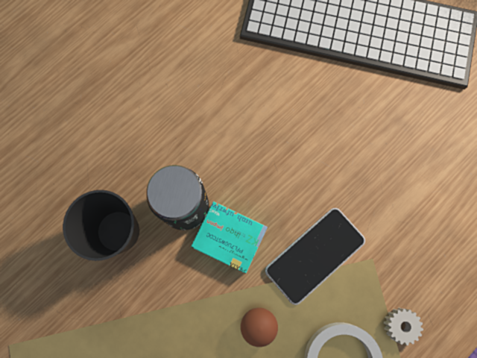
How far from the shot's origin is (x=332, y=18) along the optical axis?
2.382 ft

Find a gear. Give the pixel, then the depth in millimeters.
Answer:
(410, 326), 637 millimeters

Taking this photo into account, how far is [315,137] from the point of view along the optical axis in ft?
2.318

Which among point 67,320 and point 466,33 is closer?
point 67,320

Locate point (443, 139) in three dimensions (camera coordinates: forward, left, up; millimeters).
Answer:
(708, -312, 59)

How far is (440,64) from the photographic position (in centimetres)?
71.3

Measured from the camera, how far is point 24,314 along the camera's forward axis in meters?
0.653

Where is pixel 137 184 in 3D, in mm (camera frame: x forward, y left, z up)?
(690, 149, -8)

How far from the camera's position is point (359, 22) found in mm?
725

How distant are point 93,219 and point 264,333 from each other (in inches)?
10.98

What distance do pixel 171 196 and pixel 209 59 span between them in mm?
272

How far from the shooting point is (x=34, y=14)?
0.740 m

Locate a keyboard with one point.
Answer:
(372, 34)

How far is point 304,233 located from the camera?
26.35 inches

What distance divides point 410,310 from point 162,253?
354mm

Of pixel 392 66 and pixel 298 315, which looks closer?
pixel 298 315

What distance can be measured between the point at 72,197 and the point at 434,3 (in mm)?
632

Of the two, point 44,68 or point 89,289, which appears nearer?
point 89,289

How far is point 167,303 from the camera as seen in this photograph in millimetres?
658
